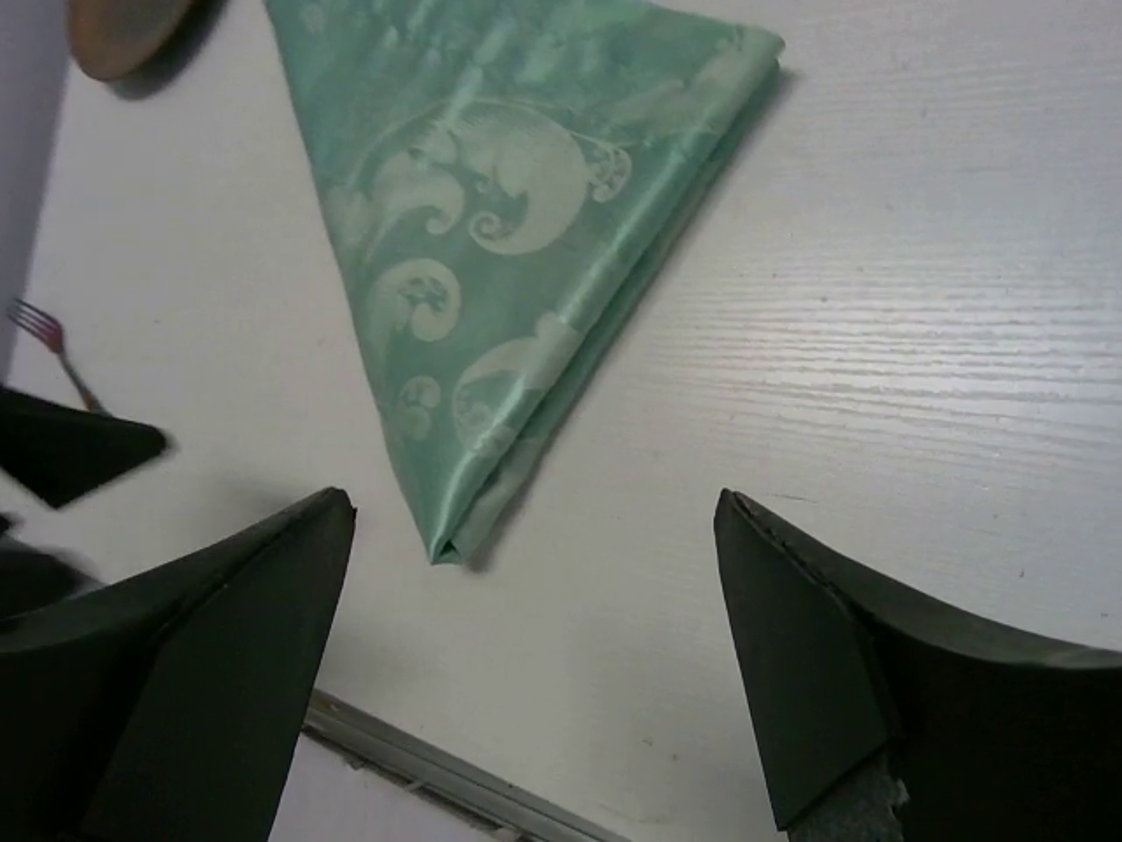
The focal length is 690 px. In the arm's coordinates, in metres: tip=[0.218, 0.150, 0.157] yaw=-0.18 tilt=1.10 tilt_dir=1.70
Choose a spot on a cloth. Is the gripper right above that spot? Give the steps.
Cloth: pixel (516, 153)
Spot straight below the gripper: (741, 514)
Gap right in the picture ≈ -0.115 m
Gap up in the picture ≈ 0.190 m
Picture right, in the arm's axes = (cos(yaw), sin(yaw)) = (cos(-0.18), sin(-0.18)) = (0.984, -0.179)
Picture up, in the arm's axes = (-sin(yaw), cos(yaw)) = (0.179, 0.984)
Move = gap right × picture right + gap up × picture up = -0.115 × (0.984, -0.179) + 0.190 × (0.179, 0.984) = (-0.079, 0.208) m
Goal = tip + move = (0.218, 0.150) + (-0.079, 0.208) = (0.139, 0.358) m
Length of the move = √((-0.079)² + 0.208²) = 0.222 m
Lined up (within 0.02 m)? 0.222 ≥ 0.02, so no
